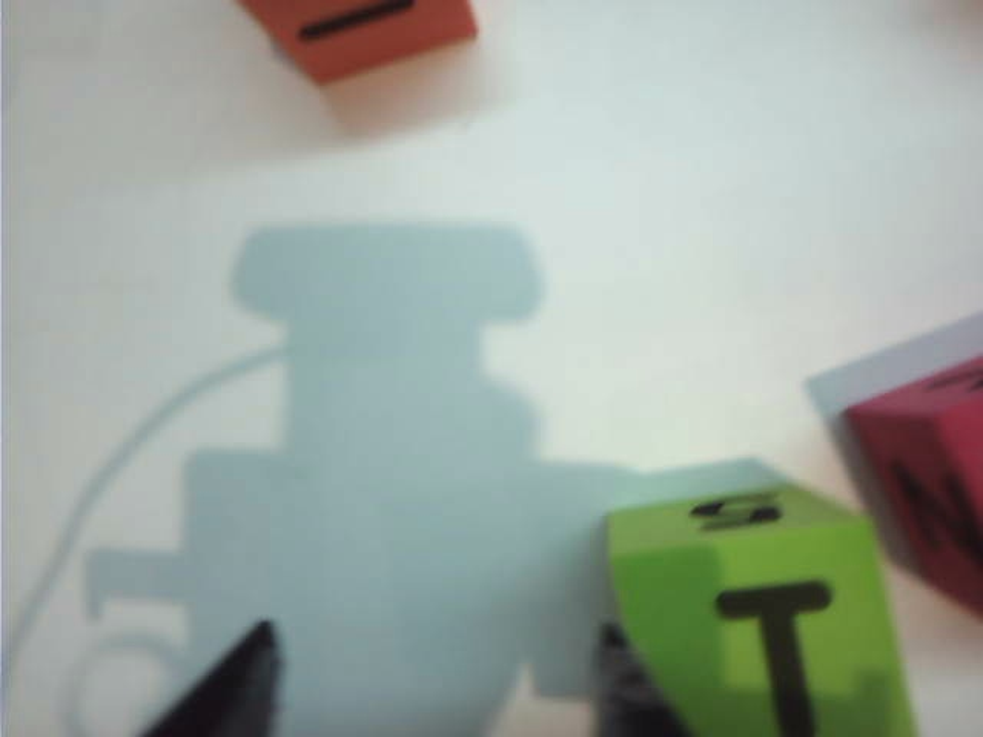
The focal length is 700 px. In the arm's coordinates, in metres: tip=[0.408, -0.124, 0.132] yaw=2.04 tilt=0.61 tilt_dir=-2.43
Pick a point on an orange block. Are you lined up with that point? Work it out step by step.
Orange block: at (335, 39)
Spot straight below the gripper: (528, 538)
Gap right in the picture: about -0.049 m
Gap up in the picture: about 0.130 m
Picture right, in the arm's axes = (cos(yaw), sin(yaw)) = (cos(2.04), sin(2.04)) = (-0.452, 0.892)
Picture up, in the arm's axes = (-sin(yaw), cos(yaw)) = (-0.892, -0.452)
Move = gap right * picture right + gap up * picture up = -0.049 * (-0.452, 0.892) + 0.130 * (-0.892, -0.452) = (-0.094, -0.102) m
New position = tip + move = (0.408, -0.124) + (-0.094, -0.102) = (0.314, -0.226) m
Length of the move = sqrt((-0.094)^2 + (-0.102)^2) = 0.139 m
Lined up (within 0.02 m)? 0.139 >= 0.02, so no
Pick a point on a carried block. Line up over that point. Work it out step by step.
Carried block: at (753, 602)
Spot straight below the gripper: (528, 538)
Gap right in the picture: about 0.050 m
Gap up in the picture: about -0.002 m
Picture right, in the arm's axes = (cos(yaw), sin(yaw)) = (cos(2.04), sin(2.04)) = (-0.452, 0.892)
Picture up, in the arm's axes = (-sin(yaw), cos(yaw)) = (-0.892, -0.452)
Move = gap right * picture right + gap up * picture up = 0.050 * (-0.452, 0.892) + (-0.002) * (-0.892, -0.452) = (-0.021, 0.046) m
New position = tip + move = (0.408, -0.124) + (-0.021, 0.046) = (0.387, -0.078) m
Length of the move = sqrt((-0.021)^2 + 0.046^2) = 0.051 m
Lined up before moving (within 0.02 m)? 0.051 >= 0.02, so no
